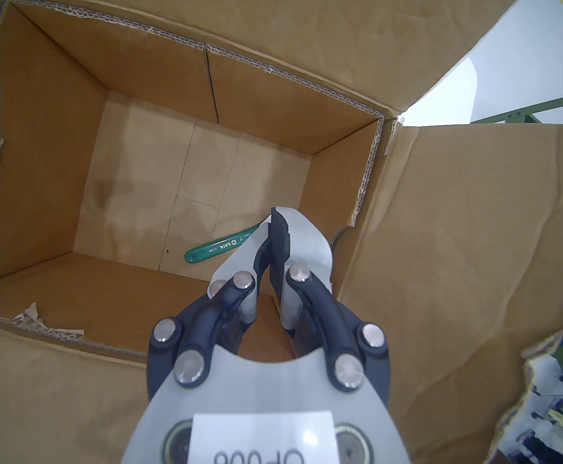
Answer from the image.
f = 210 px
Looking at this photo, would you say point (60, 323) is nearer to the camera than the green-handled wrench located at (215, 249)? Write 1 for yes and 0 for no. 1
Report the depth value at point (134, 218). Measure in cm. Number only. 28.6
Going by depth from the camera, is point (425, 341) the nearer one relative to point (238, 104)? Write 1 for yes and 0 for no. 1
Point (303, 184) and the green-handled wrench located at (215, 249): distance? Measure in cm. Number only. 16.1
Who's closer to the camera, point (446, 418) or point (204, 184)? point (446, 418)
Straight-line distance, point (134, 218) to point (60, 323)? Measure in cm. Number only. 16.1
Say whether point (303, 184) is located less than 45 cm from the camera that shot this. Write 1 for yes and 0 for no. 1
